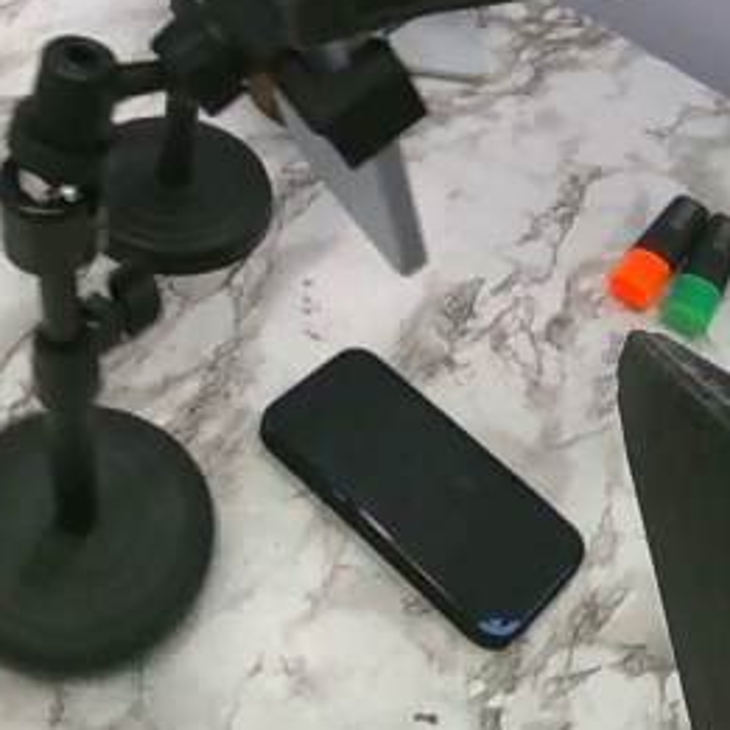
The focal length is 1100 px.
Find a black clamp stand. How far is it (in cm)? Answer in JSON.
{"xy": [74, 544], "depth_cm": 43.0}
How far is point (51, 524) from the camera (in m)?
0.432
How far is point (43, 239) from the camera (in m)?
0.296
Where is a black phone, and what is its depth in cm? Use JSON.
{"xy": [398, 471], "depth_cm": 50.3}
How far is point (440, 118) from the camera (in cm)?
71.2
